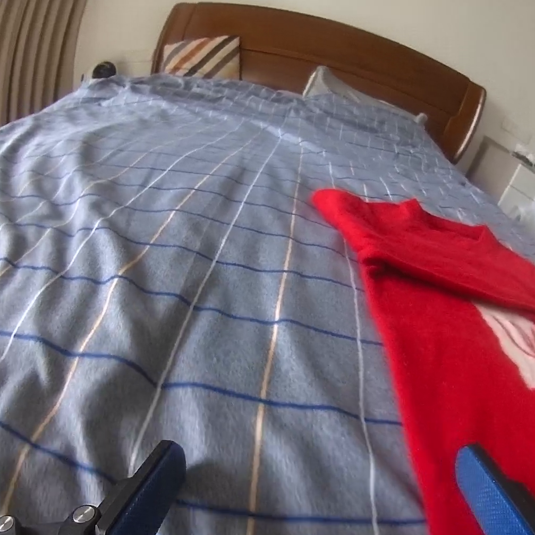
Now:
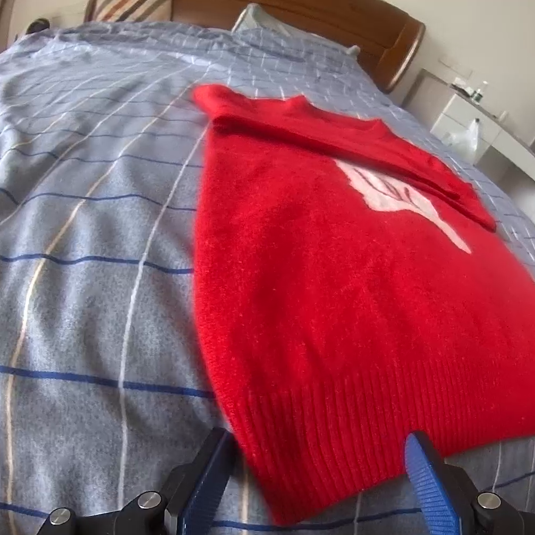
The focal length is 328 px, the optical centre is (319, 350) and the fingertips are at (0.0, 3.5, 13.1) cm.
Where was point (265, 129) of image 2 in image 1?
[416, 274]
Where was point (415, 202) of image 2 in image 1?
out of view
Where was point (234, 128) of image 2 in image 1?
[385, 271]
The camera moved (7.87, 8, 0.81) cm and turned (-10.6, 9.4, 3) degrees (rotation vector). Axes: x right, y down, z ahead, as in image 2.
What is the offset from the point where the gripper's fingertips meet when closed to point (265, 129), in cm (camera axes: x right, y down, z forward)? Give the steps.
Same point in image 1: (416, 274)
Lens distortion: too large to triangulate
Depth by eye ≈ 23.2 cm
Right of the camera ≈ -4.6 cm
Down from the camera ≈ -18.9 cm
From the fingertips = (right, down, depth) − fingertips = (-4.6, -18.9, 23.2) − (0.0, 3.5, 13.1) = (-4.6, -22.4, 10.1) cm
Between the fingers? no
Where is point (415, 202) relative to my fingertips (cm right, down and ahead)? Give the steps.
Same point in image 1: out of view, so can't triangulate
Depth by eye ≈ 28.4 cm
Right of the camera ≈ 9.3 cm
Down from the camera ≈ -14.3 cm
From the fingertips = (right, down, depth) − fingertips = (9.3, -14.3, 28.4) − (0.0, 3.5, 13.1) = (9.3, -17.8, 15.3) cm
Between the fingers? no
